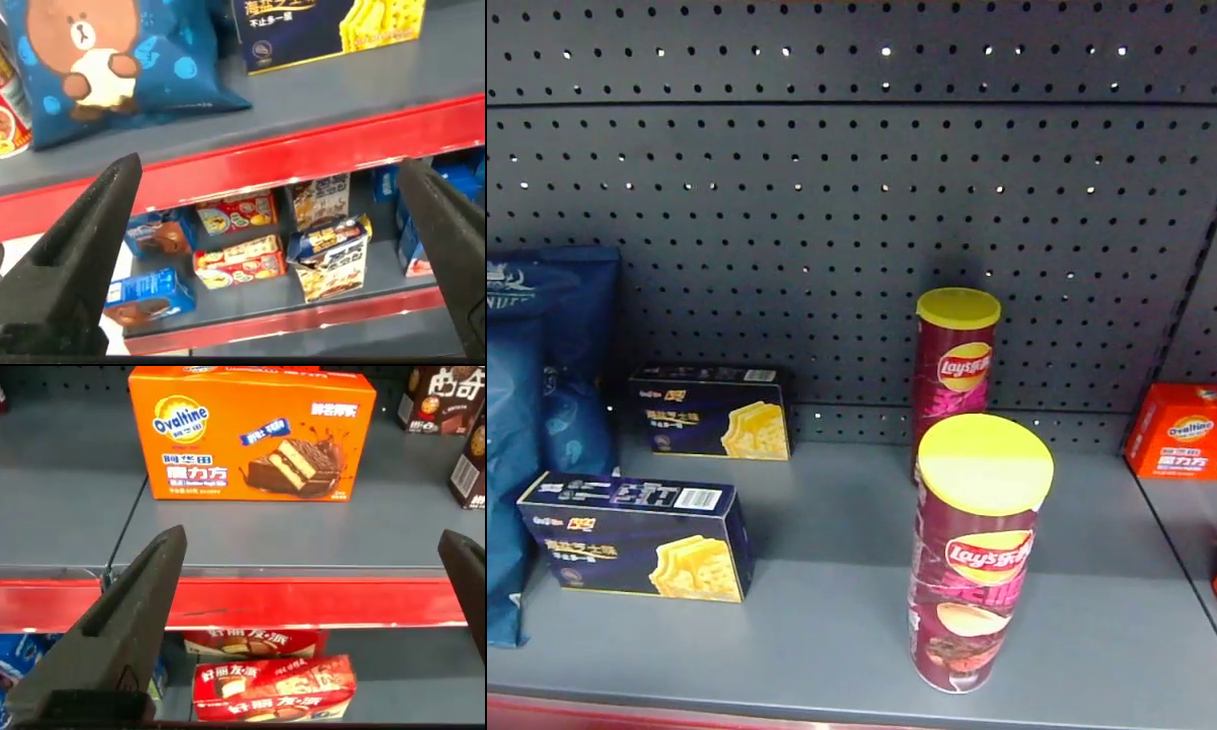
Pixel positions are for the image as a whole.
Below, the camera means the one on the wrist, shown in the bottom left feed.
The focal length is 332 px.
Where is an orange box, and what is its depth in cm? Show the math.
Position in the image: (253, 432)
Edge pixels: (140, 432), (365, 434)
Size in the image = √((365 − 140)² + (434 − 432)²) = 225 px
Physical size ≈ 17.2 cm
Distance from the camera = focal length × physical size / size in the image = 332 × 17.2 / 225 = 25.4 cm
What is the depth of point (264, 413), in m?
0.245
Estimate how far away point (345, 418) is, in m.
0.252
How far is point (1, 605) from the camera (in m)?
0.221
